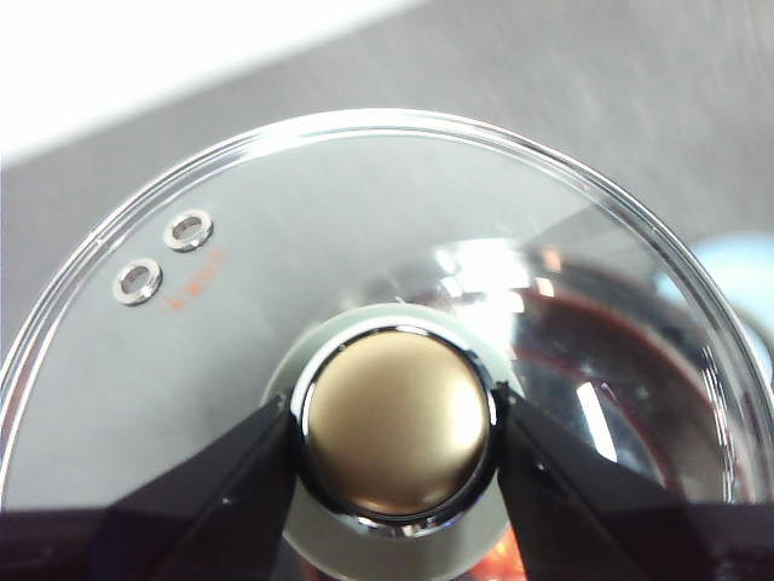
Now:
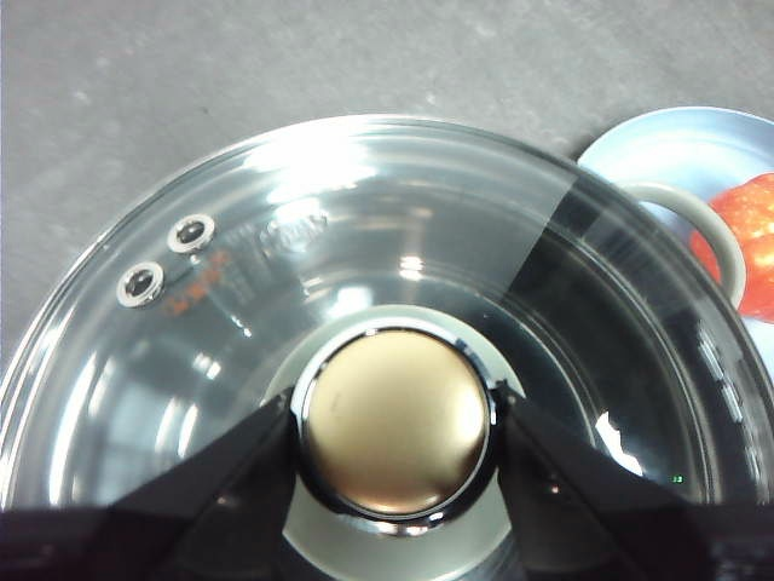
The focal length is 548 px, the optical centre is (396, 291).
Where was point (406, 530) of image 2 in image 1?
moved
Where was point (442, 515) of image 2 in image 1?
moved
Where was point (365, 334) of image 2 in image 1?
moved
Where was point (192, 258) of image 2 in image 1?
moved
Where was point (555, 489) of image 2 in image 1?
on the gripper
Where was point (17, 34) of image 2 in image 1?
hidden
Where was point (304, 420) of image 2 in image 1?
moved
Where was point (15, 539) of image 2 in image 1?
on the gripper
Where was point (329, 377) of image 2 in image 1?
moved
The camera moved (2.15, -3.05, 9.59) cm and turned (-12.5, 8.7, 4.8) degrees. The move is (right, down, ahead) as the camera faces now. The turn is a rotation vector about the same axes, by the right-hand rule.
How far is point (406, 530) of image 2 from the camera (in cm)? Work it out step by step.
Match in image 1: it moved, so can't triangulate
Depth by eye ≈ 11.4 cm
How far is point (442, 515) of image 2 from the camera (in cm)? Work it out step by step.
Match in image 1: it moved, so can't triangulate
Depth by eye ≈ 11.3 cm
